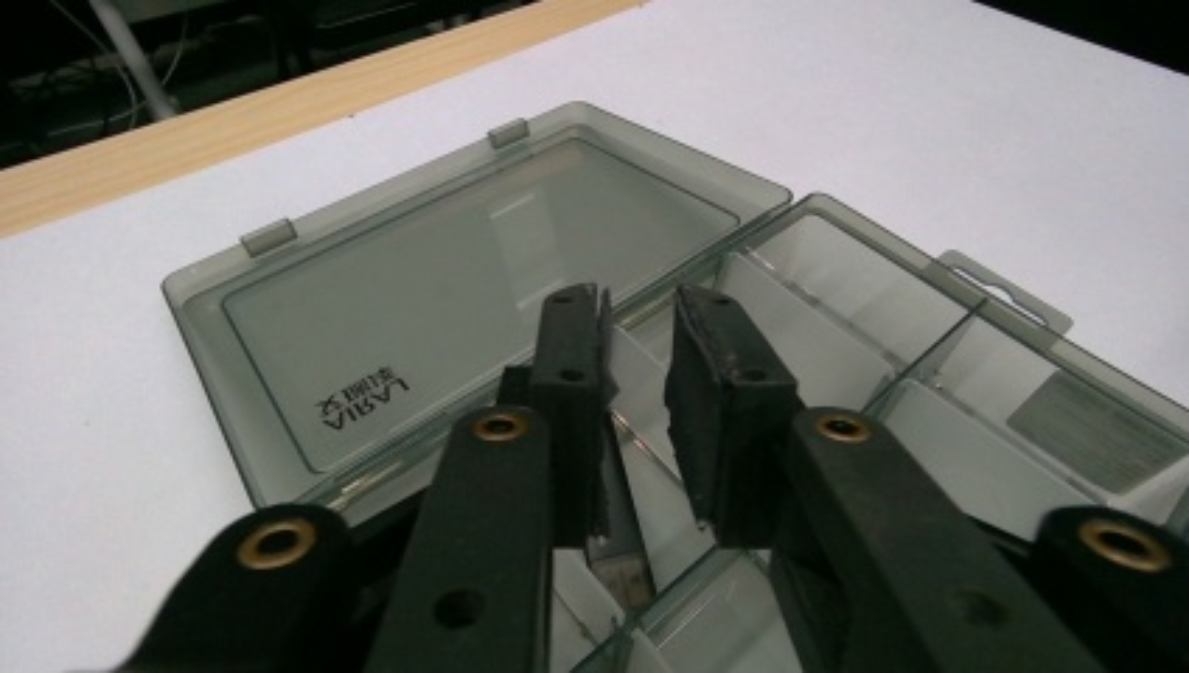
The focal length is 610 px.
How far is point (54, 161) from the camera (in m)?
0.323
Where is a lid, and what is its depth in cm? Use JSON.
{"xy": [357, 318], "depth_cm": 22.4}
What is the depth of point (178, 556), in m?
0.172
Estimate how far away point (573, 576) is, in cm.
13.1
